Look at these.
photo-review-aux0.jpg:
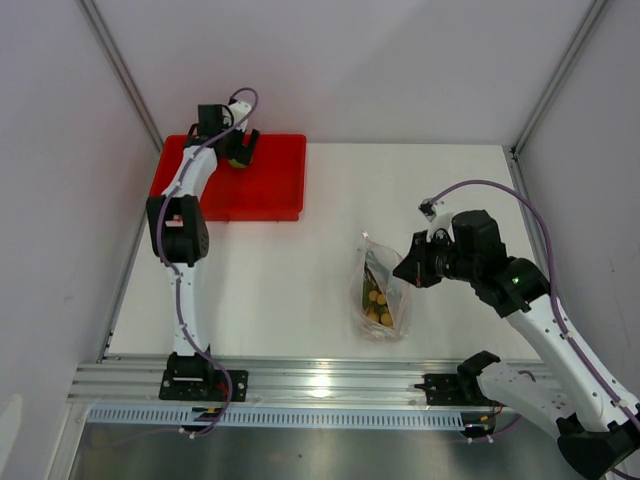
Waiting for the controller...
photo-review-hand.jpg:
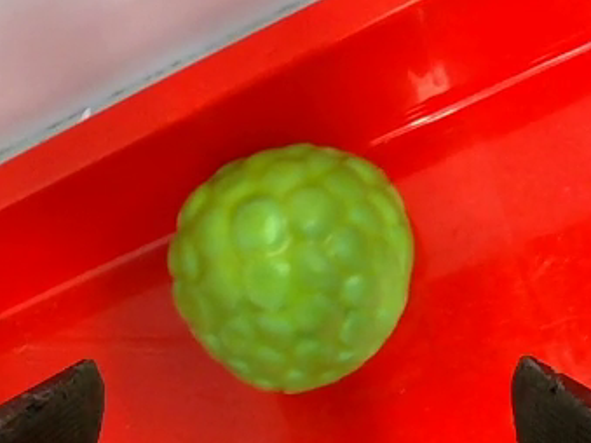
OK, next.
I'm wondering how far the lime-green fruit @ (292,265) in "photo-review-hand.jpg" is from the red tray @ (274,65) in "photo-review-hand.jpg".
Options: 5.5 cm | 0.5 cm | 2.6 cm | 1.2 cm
5.5 cm
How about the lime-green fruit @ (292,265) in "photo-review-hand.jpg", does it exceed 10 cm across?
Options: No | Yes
No
